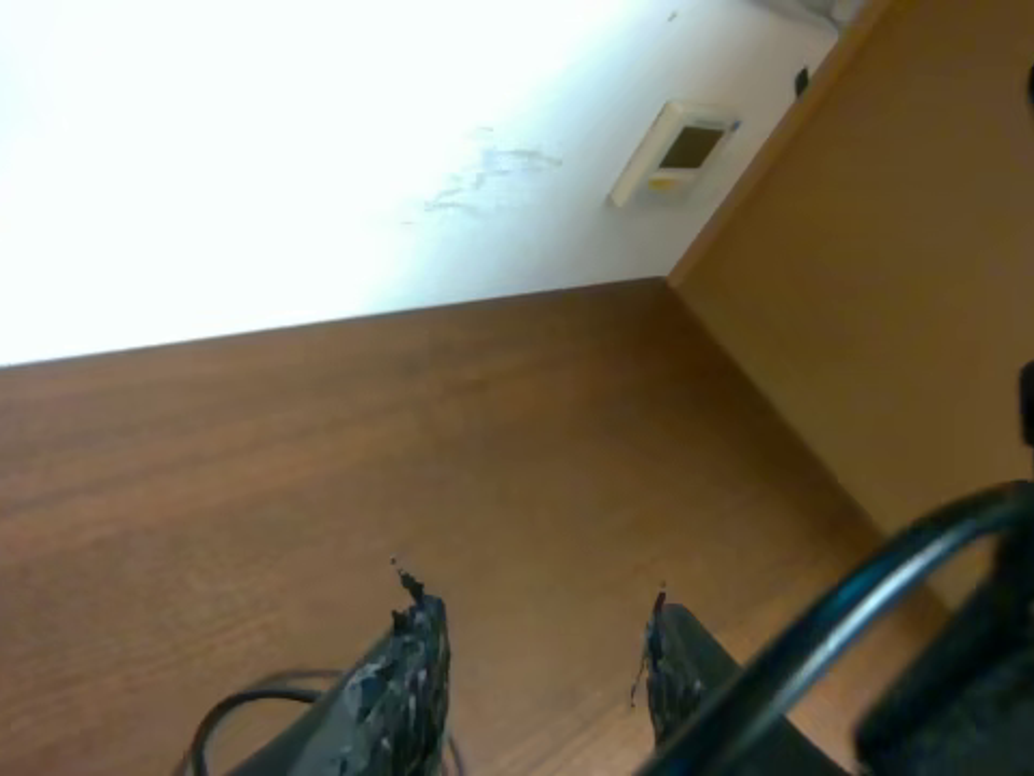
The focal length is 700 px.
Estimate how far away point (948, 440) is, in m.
0.78
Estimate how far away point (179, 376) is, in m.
0.53
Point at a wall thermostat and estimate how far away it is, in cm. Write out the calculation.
Pixel: (694, 128)
Edge pixels: (638, 198), (709, 106)
Span in pixels = √((709 - 638)² + (198 - 106)²) = 116 px
Actual span ≈ 11.9 cm
Distance = focal length · actual span / span in pixels = 700 · 11.9 / 116 = 71.8 cm
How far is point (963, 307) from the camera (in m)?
0.75
